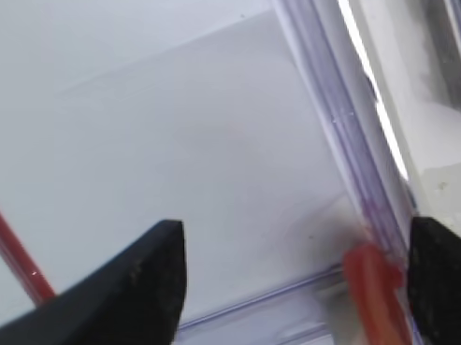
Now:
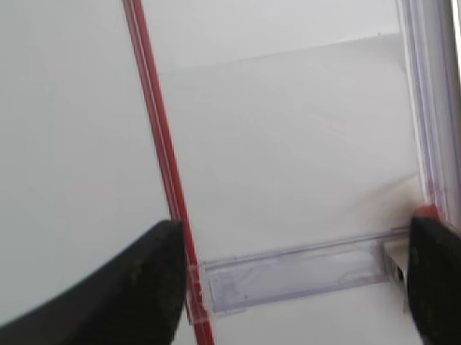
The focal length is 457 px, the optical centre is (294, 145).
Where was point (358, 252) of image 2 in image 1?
[293, 303]
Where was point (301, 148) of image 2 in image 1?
[179, 192]
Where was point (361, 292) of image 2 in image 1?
[305, 343]
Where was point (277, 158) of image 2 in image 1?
[150, 212]
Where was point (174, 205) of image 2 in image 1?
[37, 293]
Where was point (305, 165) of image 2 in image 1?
[190, 212]
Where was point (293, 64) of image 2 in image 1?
[132, 87]
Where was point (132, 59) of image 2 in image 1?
out of view
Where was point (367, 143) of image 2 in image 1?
[266, 168]
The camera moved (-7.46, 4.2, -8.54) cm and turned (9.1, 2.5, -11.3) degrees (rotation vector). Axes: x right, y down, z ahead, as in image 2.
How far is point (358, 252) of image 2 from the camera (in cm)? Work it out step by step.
Same point in image 1: (293, 303)
Lens distortion: small
Without the rotation = (293, 303) rotated by (-9.1, -2.5, 11.3) degrees = (232, 384)
Parallax in y = 384 − 252 = 132 px
Pixels from centre = 384 − 145 = 239 px
Depth = (focal length × move down − pixels from centre × move ahead) ÷ parallax = (457 × 4.2 − 239 × (-8.54)) ÷ 132 = (1919.4 − (-2041.06)) ÷ 132 = 3960.46 ÷ 132 = 30.0 cm
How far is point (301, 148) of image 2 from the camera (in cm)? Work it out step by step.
Same point in image 1: (179, 192)
Lens distortion: small
Without the rotation = (179, 192) rotated by (-9.1, -2.5, 11.3) degrees = (140, 241)
Parallax in x = 140 − 301 = -161 px
Pixels from centre = 140 − 294 = -154 px
Depth = (focal length × move right − pixels from centre × move ahead) ÷ parallax = (457 × (-7.46) − (-154) × (-8.54)) ÷ (-161) = (-3409.22 − 1315.16) ÷ (-161) = -4724.38 ÷ (-161) = 29.3 cm
